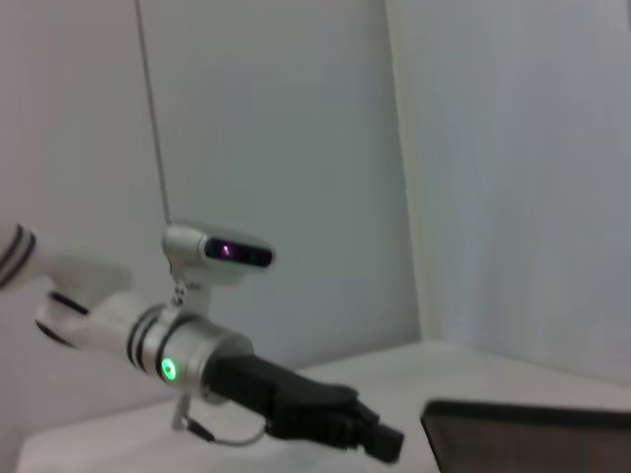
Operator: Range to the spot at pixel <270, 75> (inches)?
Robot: 33.7
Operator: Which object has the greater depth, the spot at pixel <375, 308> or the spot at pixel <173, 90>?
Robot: spot at pixel <375, 308>
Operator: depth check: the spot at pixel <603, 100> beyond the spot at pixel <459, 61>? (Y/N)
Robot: N.
